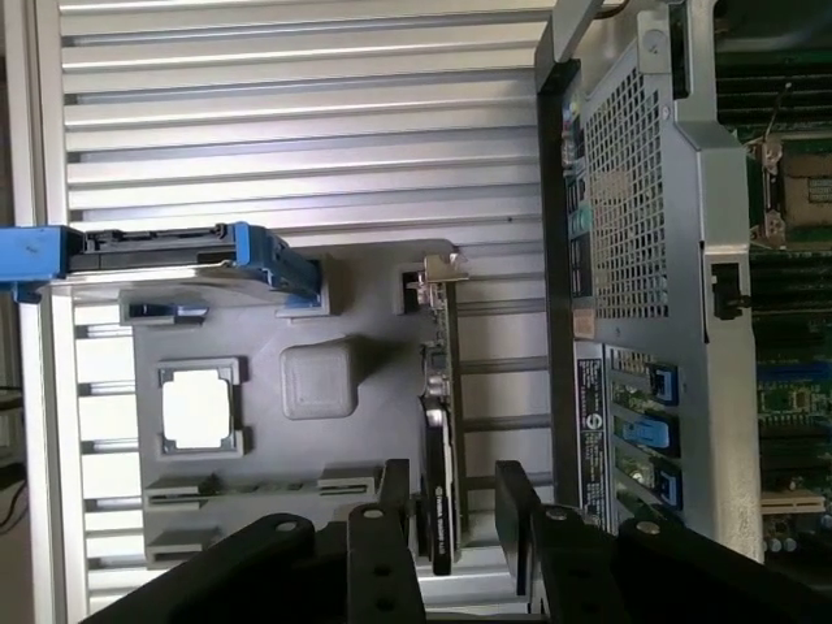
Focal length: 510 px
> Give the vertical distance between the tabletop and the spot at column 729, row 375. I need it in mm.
169 mm
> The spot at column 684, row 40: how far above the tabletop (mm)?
153 mm
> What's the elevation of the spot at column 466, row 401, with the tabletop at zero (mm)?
0 mm
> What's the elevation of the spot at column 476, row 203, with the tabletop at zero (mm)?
0 mm
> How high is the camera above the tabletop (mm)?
347 mm
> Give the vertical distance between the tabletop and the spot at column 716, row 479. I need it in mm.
169 mm
